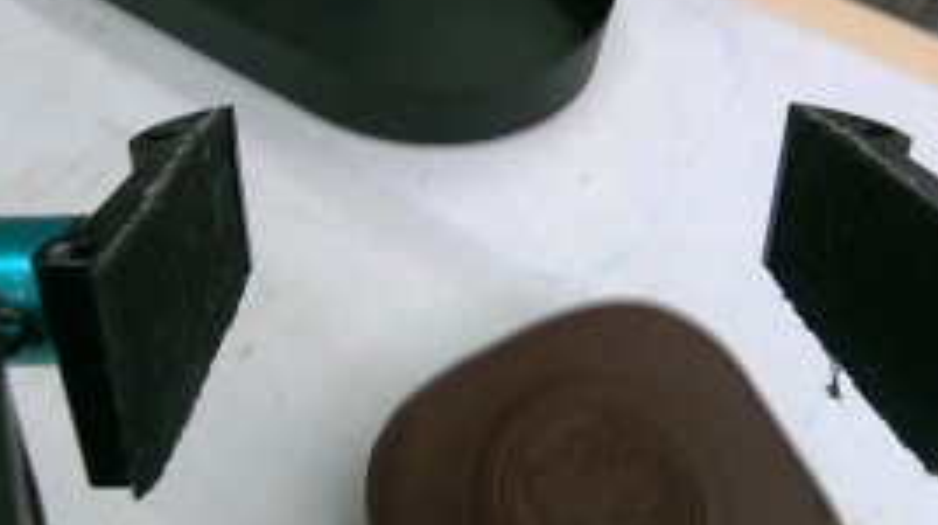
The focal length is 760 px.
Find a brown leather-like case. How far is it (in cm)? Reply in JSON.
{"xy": [589, 484], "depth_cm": 17.7}
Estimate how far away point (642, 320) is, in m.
0.206
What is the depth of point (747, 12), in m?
0.357
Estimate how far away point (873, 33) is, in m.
0.360
